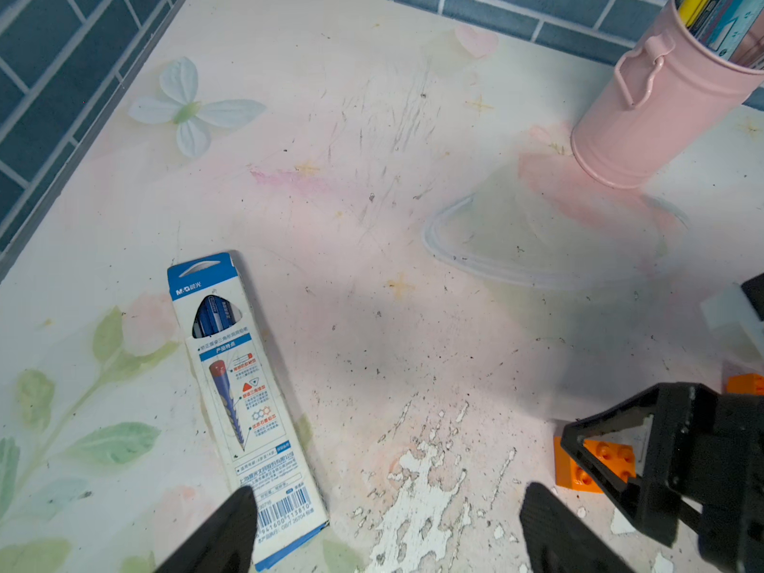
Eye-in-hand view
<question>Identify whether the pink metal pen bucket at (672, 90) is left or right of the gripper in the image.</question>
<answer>The pink metal pen bucket at (672, 90)? right.</answer>
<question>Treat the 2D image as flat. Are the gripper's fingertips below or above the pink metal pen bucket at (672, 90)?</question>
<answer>The gripper's fingertips appear below the pink metal pen bucket at (672, 90) in the 2D image.</answer>
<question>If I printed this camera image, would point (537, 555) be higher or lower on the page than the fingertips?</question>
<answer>Point (537, 555) is lower in the camera image.</answer>
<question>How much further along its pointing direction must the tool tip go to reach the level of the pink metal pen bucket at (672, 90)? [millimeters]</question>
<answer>226 mm more.</answer>
